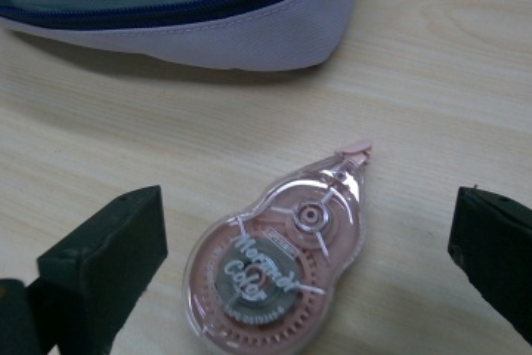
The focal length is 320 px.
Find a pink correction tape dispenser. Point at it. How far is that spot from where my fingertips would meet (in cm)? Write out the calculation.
Where the fingertips would meet: pixel (304, 196), depth ≈ 11.2 cm
Pink correction tape dispenser: pixel (284, 259), depth ≈ 10.4 cm
Ahead = object depth - fingertip depth = 10.4 - 11.2 = -0.8 cm
Right of the fingertips ≈ -0.7 cm
Down from the fingertips ≈ 2.0 cm
Total distance = √(ahead² + right² + down²) = √((-0.8)² + (-0.7)² + 2.0²) = 2.3 cm
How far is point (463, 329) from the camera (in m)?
0.108
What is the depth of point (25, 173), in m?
0.155
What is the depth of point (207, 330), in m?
0.100
